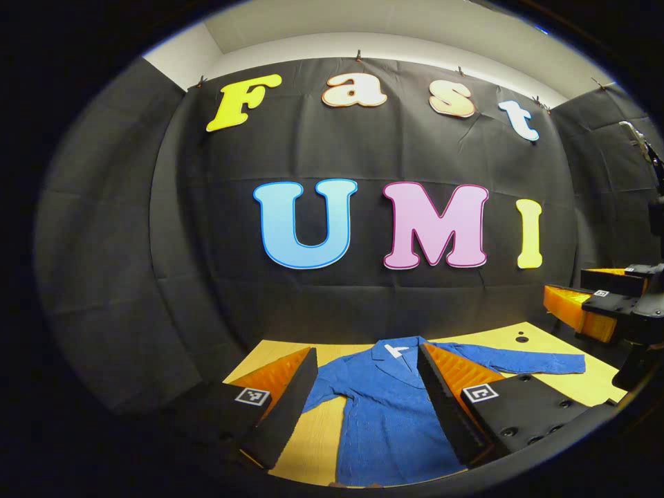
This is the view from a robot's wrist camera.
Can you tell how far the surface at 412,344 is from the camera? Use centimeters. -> That's 67.8 cm.
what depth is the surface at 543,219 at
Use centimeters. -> It's 59.0 cm away.
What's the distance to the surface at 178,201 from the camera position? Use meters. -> Maybe 0.710 m.
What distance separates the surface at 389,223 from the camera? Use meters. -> 0.662 m.
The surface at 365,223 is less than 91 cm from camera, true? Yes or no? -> yes
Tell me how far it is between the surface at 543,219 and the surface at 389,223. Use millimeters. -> Estimated: 690 mm.
